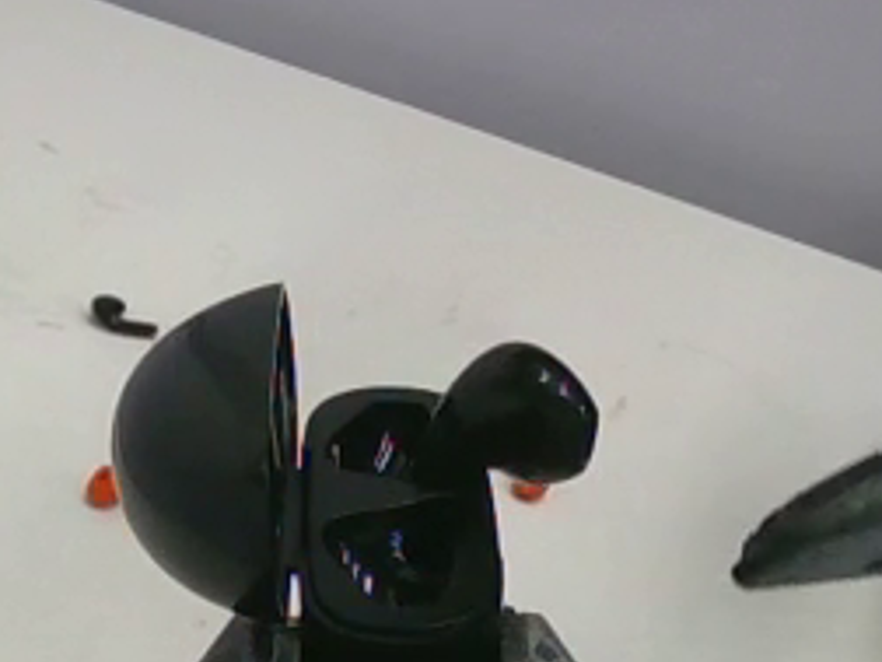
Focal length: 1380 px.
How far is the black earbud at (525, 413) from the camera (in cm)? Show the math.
Actual size ≈ 1.7 cm
Opposite edges: (435, 413), (596, 413)
Size in the image = 596 - 435 = 161 px
Depth = focal length × actual size / size in the image = 1380 × 1.7 / 161 = 14.6 cm
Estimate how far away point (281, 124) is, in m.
0.775
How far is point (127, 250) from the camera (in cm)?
66.6
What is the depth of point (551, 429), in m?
0.140
